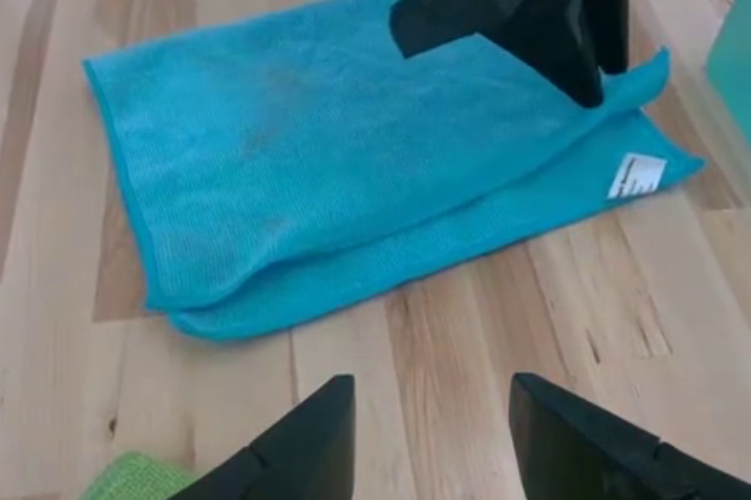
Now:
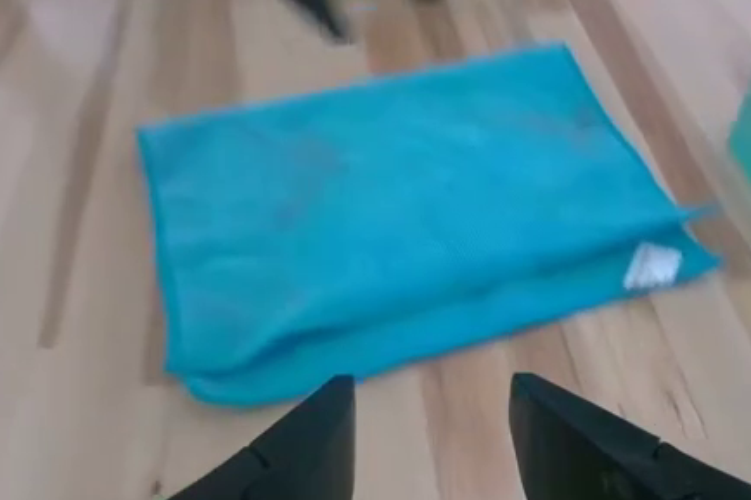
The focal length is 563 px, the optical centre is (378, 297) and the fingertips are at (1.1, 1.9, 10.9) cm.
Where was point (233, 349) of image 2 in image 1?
[215, 283]
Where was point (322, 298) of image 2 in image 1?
[301, 226]
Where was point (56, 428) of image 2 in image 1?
[5, 365]
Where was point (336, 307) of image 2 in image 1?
[315, 235]
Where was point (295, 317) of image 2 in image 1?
[274, 247]
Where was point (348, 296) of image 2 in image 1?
[320, 223]
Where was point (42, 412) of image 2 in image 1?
out of view
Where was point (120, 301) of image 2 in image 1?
[75, 236]
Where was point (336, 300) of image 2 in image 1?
[314, 227]
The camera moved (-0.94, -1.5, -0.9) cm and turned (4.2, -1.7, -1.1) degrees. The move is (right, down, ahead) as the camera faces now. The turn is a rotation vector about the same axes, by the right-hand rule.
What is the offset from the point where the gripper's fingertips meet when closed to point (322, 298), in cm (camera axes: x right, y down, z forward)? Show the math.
Match in image 1: (301, 226)
Lens distortion: small
Corrected for the turn = (301, 226) rotated by (-4.2, 1.7, 1.1) degrees = (319, 267)
Parallax in y = 267 - 298 = -31 px
Pixels from centre = 267 - 297 = -30 px
Depth = (focal length * move down - pixels from centre * move ahead) / parallax = (563 * (-1.5) - (-30) * (-0.9)) / (-31) = (-844.5 - 27) / (-31) = -871.5 / (-31) = 28.1 cm
Right of the camera = (x - centre x) * depth / focal length = (322 - 378) * 28.1 / 563 = -2.8 cm
Down from the camera = (y - centre y) * depth / focal length = (298 - 297) * 28.1 / 563 = 0.0 cm
From the fingertips = (right, down, depth) - fingertips = (-2.8, 0.0, 28.1) - (1.1, 1.9, 10.9) = (-3.9, -1.9, 17.2) cm
Would the fingertips close on that exact spot? no
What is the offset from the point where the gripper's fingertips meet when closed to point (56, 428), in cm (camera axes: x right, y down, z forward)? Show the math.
Match in image 1: (5, 365)
Lens distortion: small
Corrected for the turn = (5, 365) rotated by (-4.2, 1.7, 1.1) degrees = (23, 399)
Parallax in x = 23 - 56 = -33 px
Pixels from centre = 23 - 378 = -355 px
Depth = (focal length * move right - pixels from centre * move ahead) / parallax = (563 * (-0.94) - (-355) * (-0.9)) / (-33) = (-529.22 - 319.5) / (-33) = -848.72 / (-33) = 25.7 cm
Right of the camera ~ -14.9 cm
Down from the camera ~ 6.1 cm
From the fingertips = (right, down, depth) - fingertips = (-14.9, 6.1, 25.7) - (1.1, 1.9, 10.9) = (-16.0, 4.2, 14.8) cm
Would the fingertips close on that exact spot? no
